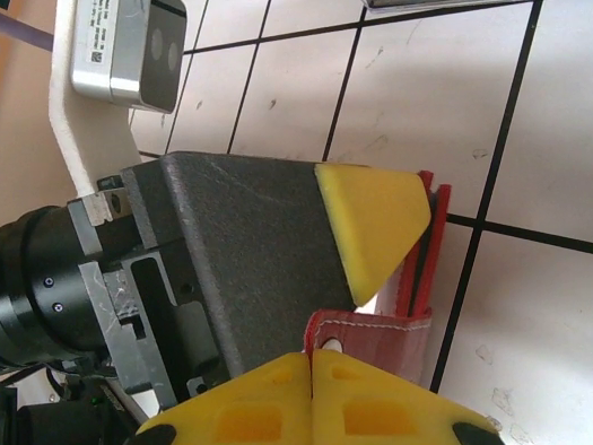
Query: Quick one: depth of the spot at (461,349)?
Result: 18.3 cm.
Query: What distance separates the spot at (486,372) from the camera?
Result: 17.5 cm.
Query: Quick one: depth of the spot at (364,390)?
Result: 7.3 cm.
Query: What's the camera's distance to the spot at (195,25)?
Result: 40.9 cm.
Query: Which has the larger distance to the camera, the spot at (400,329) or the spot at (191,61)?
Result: The spot at (191,61).
